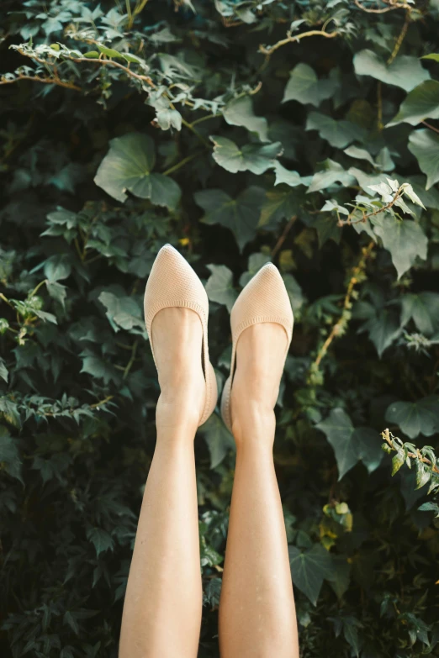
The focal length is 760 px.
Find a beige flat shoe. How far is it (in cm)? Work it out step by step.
Pixel: (186, 295)
Endpoints: (161, 250), (211, 413)
Span in the image = sqrt((211 - 161)^2 + (413 - 250)^2) = 170 px
True span: about 20.7 cm
Depth = focal length * true span / span in the image = 760 * 20.7 / 170 = 92.5 cm
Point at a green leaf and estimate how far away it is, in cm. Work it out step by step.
Pixel: (135, 172)
Endpoints: (108, 151), (177, 204)
Span in the image = sqrt((177 - 108)^2 + (204 - 151)^2) = 87 px
True span: about 12.0 cm
Depth = focal length * true span / span in the image = 760 * 12.0 / 87 = 104.8 cm
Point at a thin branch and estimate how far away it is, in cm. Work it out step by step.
Pixel: (96, 61)
Endpoints: (17, 50), (151, 80)
Span in the image = sqrt((151 - 17)^2 + (80 - 50)^2) = 137 px
True span: about 17.8 cm
Depth = focal length * true span / span in the image = 760 * 17.8 / 137 = 98.7 cm
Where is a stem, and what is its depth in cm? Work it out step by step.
Pixel: (345, 304)
Endpoints: (314, 370), (372, 240)
Span in the image = sqrt((372 - 314)^2 + (370 - 240)^2) = 142 px
True span: about 20.1 cm
Depth = focal length * true span / span in the image = 760 * 20.1 / 142 = 107.6 cm
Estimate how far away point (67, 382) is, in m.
1.040
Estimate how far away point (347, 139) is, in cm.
106.8
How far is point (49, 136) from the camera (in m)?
1.165
